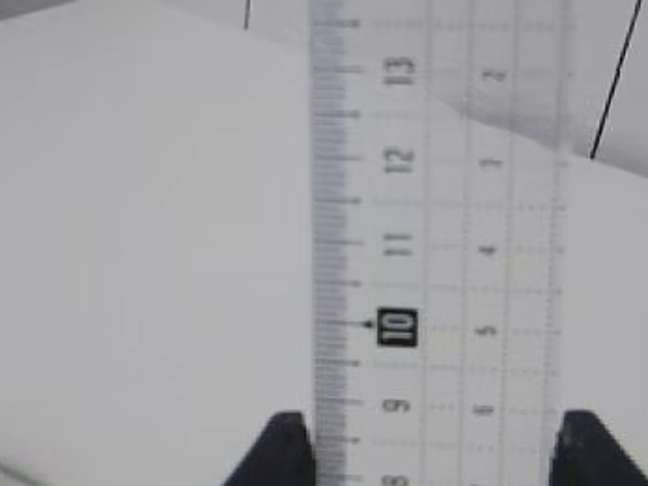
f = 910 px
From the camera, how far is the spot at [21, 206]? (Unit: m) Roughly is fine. 0.68 m
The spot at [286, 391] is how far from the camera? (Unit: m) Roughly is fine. 0.53 m
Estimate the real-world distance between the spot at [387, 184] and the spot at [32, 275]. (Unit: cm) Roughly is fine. 53 cm
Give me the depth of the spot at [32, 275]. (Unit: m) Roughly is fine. 0.61 m
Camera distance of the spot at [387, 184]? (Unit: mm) 106 mm
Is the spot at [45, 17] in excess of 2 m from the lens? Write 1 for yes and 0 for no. 0
